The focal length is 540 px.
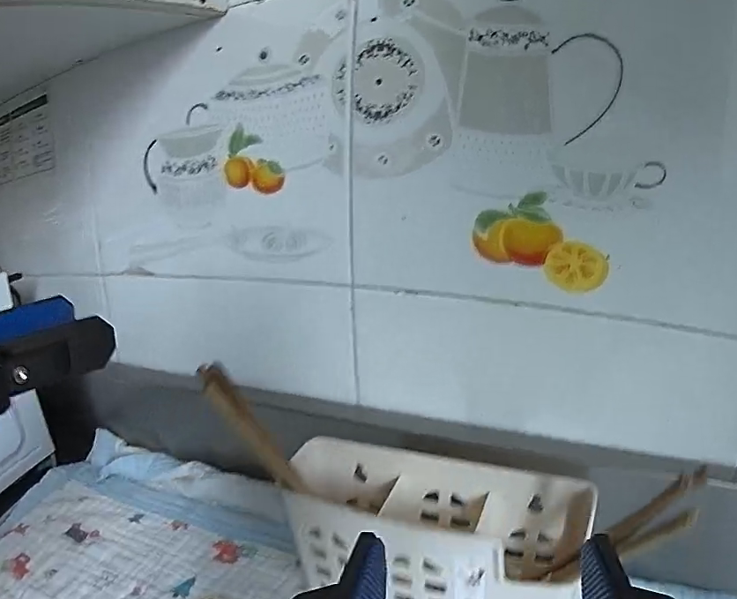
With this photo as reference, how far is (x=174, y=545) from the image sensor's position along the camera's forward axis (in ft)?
1.510

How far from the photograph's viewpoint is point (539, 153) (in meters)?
0.354

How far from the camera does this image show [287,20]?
1.326ft

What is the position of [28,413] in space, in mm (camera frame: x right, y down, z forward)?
(-437, 113, 579)

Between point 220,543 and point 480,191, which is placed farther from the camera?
point 220,543

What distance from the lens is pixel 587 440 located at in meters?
0.393

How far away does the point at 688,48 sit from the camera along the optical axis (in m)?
0.289

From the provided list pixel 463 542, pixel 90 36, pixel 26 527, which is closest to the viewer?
pixel 463 542

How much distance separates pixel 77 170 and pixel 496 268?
0.484 metres

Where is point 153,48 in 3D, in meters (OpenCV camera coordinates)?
(-0.219, -0.253, 0.466)

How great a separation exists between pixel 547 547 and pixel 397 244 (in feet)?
0.813

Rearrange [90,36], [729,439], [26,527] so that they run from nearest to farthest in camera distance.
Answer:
1. [729,439]
2. [90,36]
3. [26,527]

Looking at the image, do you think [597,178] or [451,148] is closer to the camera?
[597,178]

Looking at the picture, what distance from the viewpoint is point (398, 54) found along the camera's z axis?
1.235 ft

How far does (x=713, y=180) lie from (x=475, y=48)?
18.6 cm

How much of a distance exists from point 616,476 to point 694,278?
0.163 metres

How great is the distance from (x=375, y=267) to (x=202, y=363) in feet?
0.753

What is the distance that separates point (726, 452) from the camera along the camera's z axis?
34.3 cm

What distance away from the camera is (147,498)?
53.0cm

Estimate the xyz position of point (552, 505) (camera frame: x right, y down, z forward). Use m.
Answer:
(0.115, 0.129, 0.311)

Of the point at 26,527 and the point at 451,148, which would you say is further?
the point at 26,527

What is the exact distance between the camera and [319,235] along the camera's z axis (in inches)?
17.55

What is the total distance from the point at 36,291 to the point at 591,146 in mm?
695
